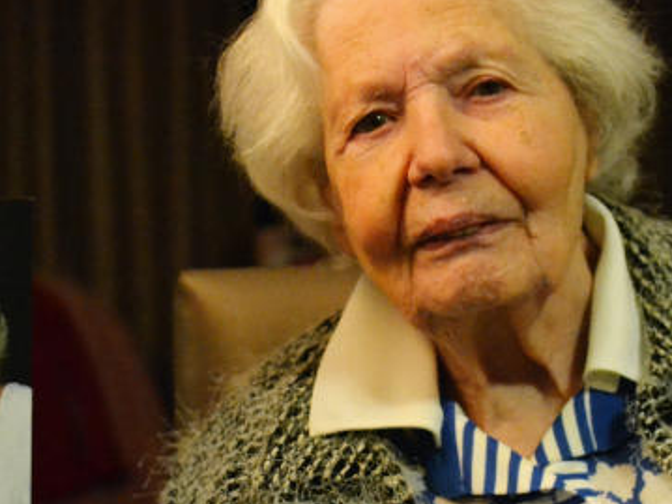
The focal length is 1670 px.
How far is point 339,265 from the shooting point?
1672 millimetres

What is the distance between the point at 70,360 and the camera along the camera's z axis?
2862 mm

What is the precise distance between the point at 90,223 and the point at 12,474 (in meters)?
2.61

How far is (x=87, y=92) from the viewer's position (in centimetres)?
341

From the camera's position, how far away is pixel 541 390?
1451 mm

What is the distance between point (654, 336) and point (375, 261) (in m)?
0.25

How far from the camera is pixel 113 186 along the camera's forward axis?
11.2 feet

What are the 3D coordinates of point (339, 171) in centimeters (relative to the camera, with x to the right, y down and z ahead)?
(0, -7, 146)

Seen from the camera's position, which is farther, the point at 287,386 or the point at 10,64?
the point at 10,64

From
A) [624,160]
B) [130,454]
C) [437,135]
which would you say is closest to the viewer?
[437,135]

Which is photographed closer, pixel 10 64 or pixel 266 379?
pixel 266 379

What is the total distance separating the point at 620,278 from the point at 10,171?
2.09 metres

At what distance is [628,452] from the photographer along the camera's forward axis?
140 centimetres

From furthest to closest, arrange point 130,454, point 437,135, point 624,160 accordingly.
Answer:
point 130,454 → point 624,160 → point 437,135

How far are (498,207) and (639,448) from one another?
23 centimetres

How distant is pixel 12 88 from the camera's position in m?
3.37

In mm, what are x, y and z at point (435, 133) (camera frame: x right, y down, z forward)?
(81, -97, 1378)

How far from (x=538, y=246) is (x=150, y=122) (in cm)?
213

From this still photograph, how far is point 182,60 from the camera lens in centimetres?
345

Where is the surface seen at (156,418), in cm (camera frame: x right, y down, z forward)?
(-32, 30, 297)

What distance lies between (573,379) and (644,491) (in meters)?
0.13

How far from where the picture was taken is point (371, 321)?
1.50 metres
